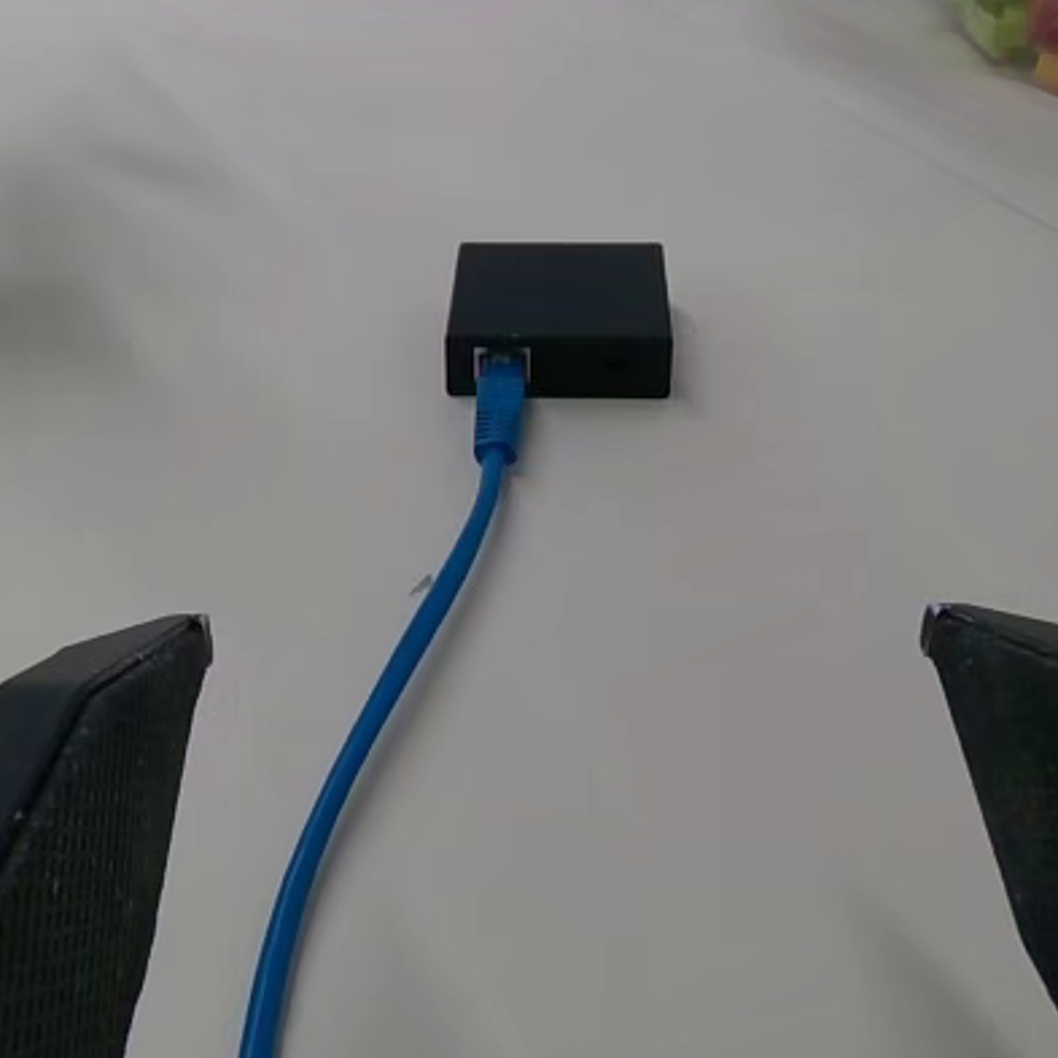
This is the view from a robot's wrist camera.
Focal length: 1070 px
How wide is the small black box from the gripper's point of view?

52mm

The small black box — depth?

260mm

